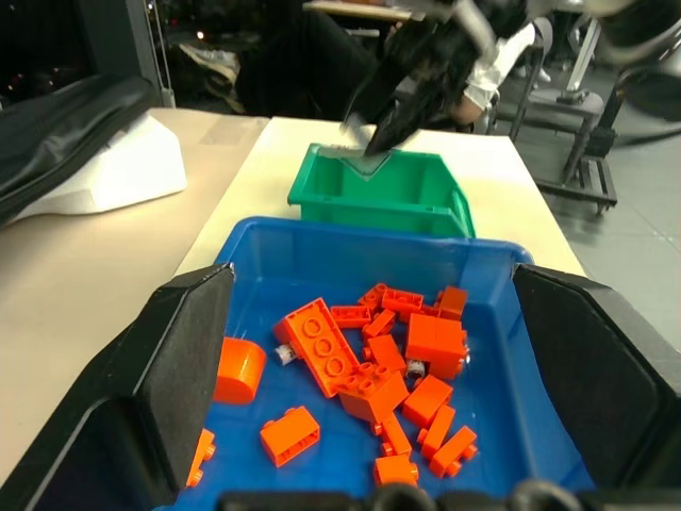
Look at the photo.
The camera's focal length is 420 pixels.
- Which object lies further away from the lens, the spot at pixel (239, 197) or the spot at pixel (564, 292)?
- The spot at pixel (239, 197)
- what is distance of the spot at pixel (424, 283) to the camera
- Approximately 345mm
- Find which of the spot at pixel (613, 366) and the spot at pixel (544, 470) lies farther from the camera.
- The spot at pixel (544, 470)
